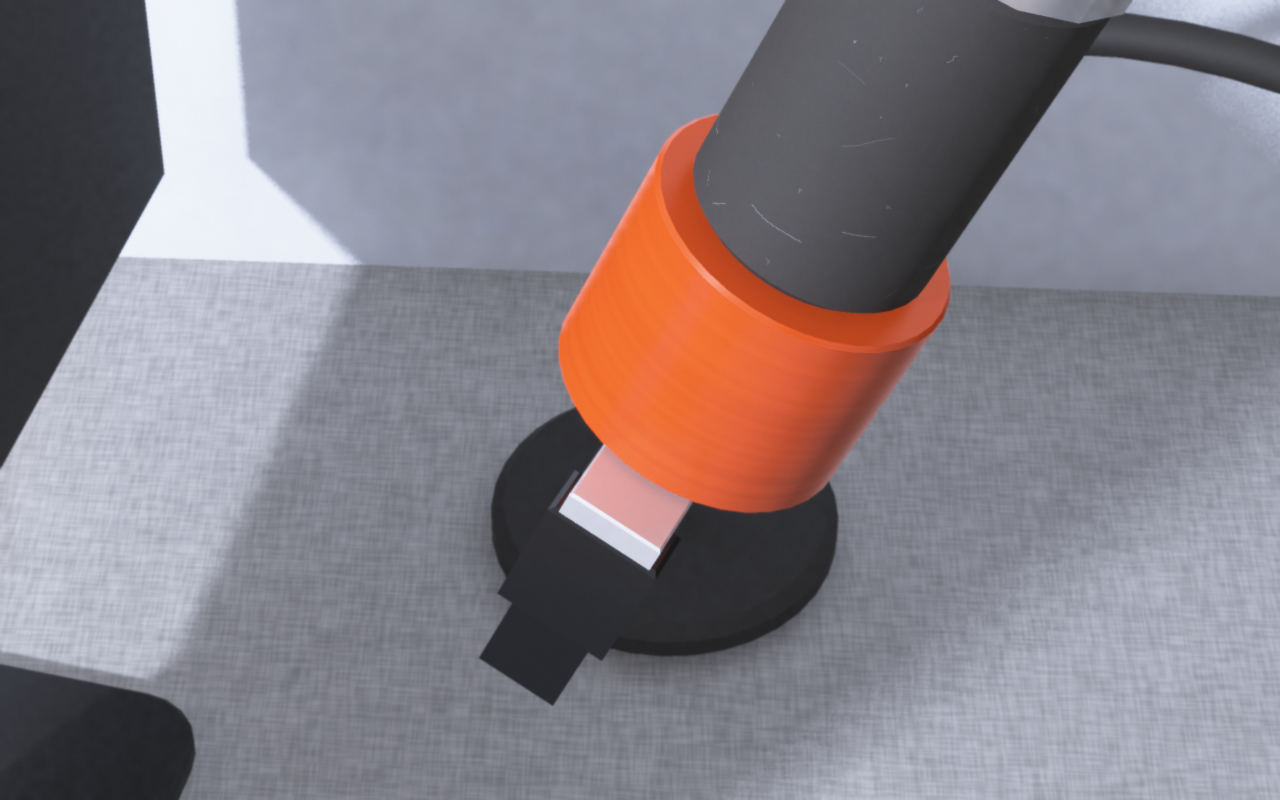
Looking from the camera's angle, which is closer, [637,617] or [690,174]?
[690,174]

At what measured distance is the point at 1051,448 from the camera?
1.134 metres

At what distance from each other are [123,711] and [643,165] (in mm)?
323

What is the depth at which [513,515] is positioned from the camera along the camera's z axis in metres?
1.072

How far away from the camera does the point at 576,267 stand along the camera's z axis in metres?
1.201

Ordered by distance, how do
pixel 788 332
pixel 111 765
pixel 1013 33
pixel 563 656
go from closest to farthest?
1. pixel 1013 33
2. pixel 788 332
3. pixel 563 656
4. pixel 111 765

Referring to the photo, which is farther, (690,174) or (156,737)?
(156,737)

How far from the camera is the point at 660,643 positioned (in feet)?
3.397

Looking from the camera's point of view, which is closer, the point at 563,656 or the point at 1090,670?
the point at 563,656

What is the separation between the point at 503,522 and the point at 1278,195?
0.360m

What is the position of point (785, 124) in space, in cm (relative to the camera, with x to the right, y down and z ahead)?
(2.5, -4.7, 47.5)

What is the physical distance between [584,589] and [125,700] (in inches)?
20.67

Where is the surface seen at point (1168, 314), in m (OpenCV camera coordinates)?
(0.227, -0.037, 1.196)

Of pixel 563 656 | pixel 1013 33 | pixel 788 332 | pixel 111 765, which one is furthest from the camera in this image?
pixel 111 765

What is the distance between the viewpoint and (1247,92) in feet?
3.707

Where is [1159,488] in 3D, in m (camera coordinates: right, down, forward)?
(0.209, 0.036, 1.119)

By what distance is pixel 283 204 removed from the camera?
1.180 metres

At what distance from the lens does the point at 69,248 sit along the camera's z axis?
3.327 feet

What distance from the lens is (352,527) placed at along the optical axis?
109.0 cm

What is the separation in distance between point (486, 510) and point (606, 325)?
591mm

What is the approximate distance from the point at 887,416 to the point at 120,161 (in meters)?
0.327

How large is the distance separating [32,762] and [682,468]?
537 mm

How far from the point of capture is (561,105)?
44.90 inches
